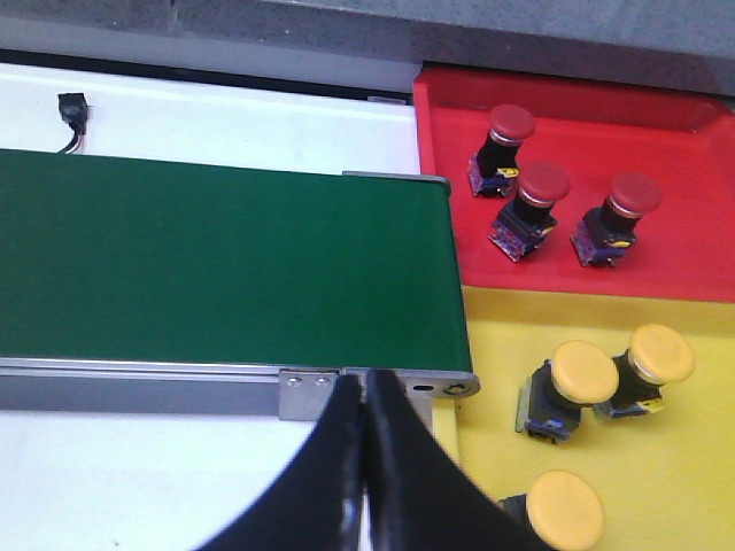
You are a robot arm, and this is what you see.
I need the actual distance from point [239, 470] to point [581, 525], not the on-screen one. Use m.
0.191
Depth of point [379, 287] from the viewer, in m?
0.345
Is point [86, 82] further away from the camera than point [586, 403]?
yes
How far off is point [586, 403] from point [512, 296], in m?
0.109
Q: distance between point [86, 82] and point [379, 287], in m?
0.367
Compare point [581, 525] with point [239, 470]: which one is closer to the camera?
point [581, 525]
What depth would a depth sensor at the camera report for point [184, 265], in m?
0.337
